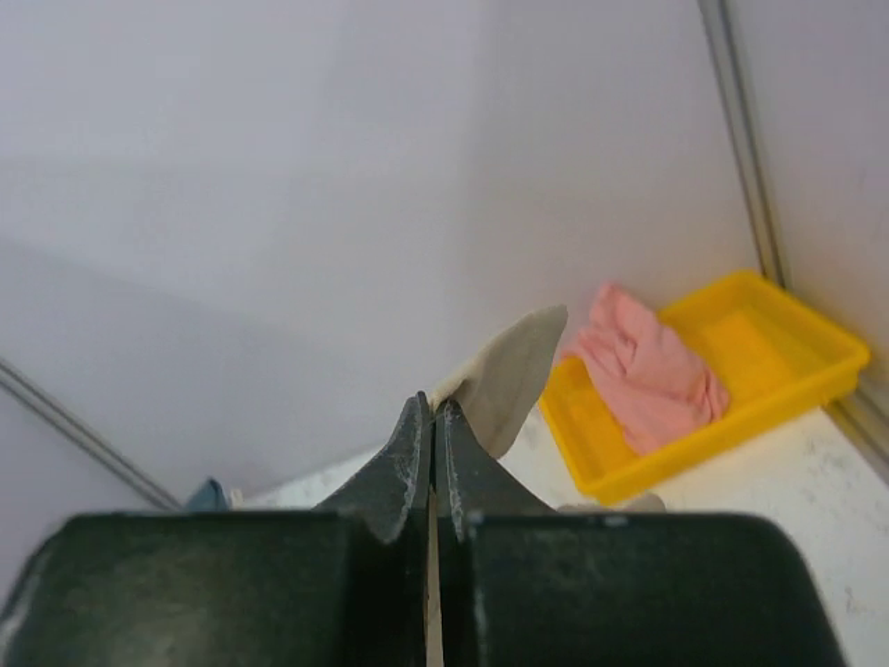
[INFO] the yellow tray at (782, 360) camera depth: 0.699 meters.
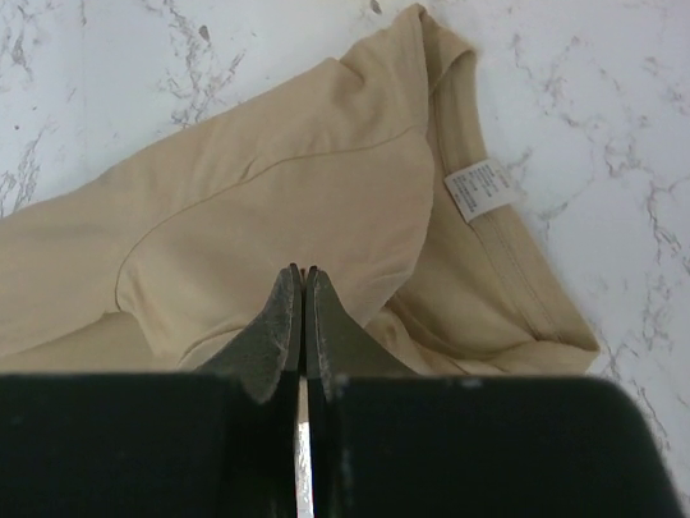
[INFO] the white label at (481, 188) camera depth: 0.274 meters.
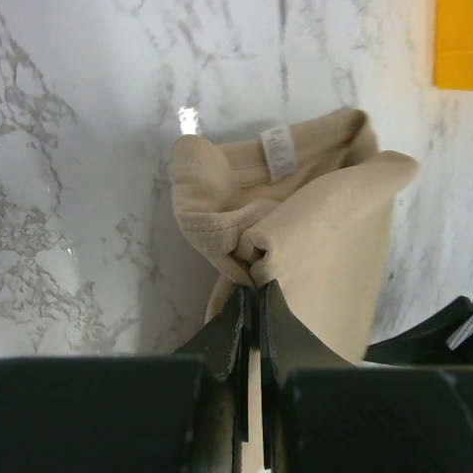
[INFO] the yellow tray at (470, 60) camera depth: 0.352 meters.
